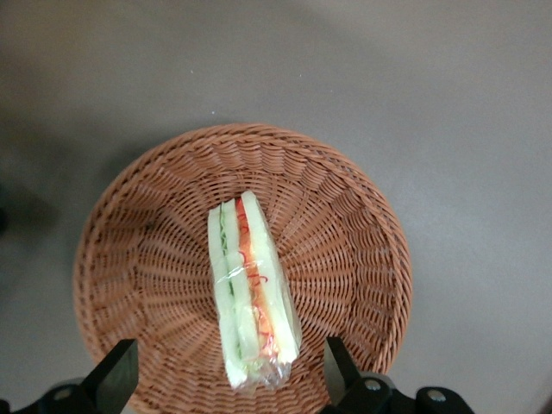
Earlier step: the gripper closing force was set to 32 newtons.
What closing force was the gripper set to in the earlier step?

The gripper closing force was set to 32 newtons.

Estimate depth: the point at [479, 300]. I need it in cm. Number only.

35.3

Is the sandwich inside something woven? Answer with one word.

Yes

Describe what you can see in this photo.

A round, brown woven basket sits on a plain grey surface with a clear-wrapped sandwich inside it. The sandwich has white bread with green and orange-red filling showing. Two dark gripper fingers reach in from the bottom edge.

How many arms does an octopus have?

An octopus has eight arms.

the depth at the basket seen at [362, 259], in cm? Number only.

32.4

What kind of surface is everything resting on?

Everything is resting on a smooth, plain grey surface.

